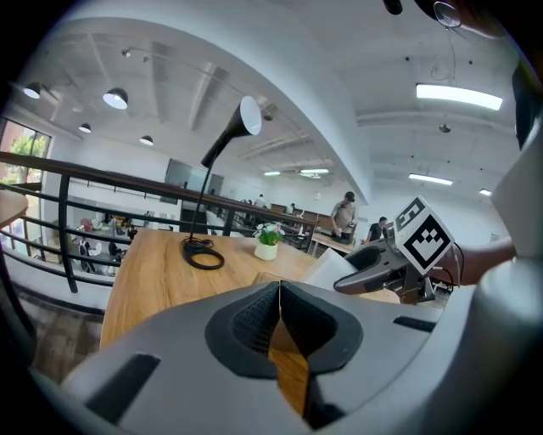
Guess how far pixel (237,268) is from the lens.
Answer:
about 47.2 centimeters
Give a pixel on a lamp, and its distance along the optical axis in cm. Don't guess: give "None" if it isn't shown.
Answer:
(227,133), 42.3 centimeters
Looking at this photo, is pixel (263,180) or pixel (363,147) farther from where the picture was taken?
Answer:
pixel (263,180)
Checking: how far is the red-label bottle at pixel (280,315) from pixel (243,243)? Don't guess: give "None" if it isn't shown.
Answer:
None
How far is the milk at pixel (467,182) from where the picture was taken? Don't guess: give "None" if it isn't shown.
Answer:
None
